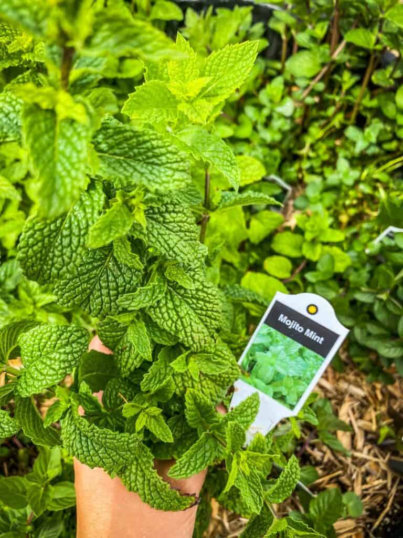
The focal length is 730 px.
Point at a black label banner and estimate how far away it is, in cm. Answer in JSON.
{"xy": [301, 329], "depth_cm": 39.9}
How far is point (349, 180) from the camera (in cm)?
57.4
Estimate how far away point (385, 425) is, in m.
0.54
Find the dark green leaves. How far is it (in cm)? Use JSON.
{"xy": [120, 461], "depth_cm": 34.3}
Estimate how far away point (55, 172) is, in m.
0.27
